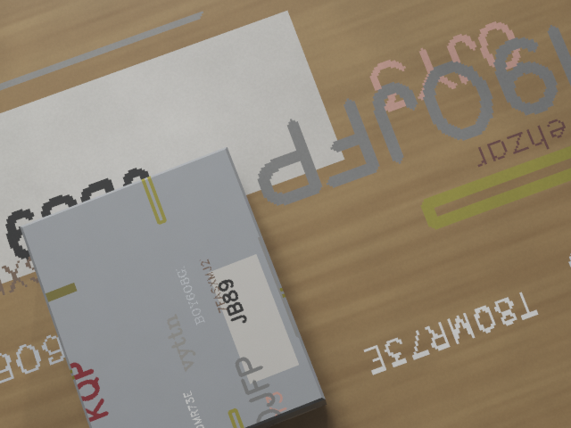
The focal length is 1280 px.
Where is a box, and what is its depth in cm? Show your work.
Position in the image: (172, 305)
Edge pixels: (65, 357), (276, 275)
Size in pixels = √((276 − 65)² + (357 − 275)²) = 226 px
Real size ≈ 6.7 cm
Distance = focal length × real size ÷ size in pixels = 1280 × 6.7 ÷ 226 = 37.9 cm
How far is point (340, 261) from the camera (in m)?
0.41
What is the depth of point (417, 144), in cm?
41.9
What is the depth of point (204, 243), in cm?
38.6
